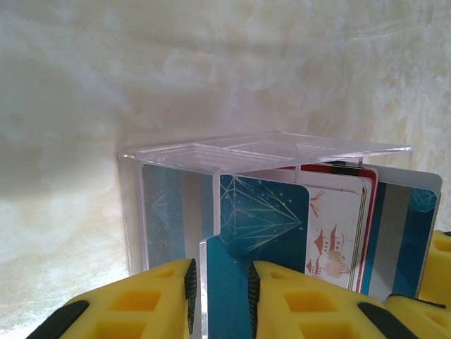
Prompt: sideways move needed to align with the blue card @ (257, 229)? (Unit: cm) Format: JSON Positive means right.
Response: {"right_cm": 1.1}

